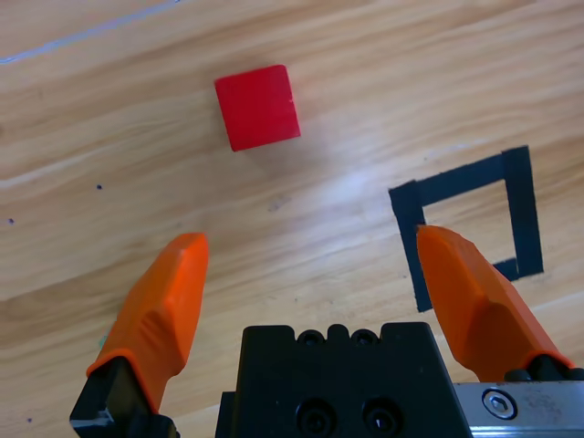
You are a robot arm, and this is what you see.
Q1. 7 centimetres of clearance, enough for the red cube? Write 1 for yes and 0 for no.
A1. 1

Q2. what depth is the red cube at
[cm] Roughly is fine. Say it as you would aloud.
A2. Twenty centimetres.

